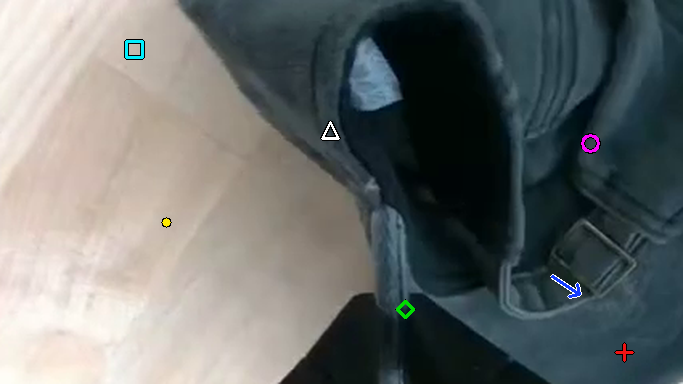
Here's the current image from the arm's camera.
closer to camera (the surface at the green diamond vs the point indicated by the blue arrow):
The surface at the green diamond.
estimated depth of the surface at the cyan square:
13.8 cm.
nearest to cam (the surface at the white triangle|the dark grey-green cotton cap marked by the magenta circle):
The surface at the white triangle.
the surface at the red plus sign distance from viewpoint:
18.1 cm.
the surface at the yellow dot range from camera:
15.0 cm.
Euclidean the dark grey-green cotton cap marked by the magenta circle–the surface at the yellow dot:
14.4 cm.
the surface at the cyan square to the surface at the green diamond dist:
10.0 cm.
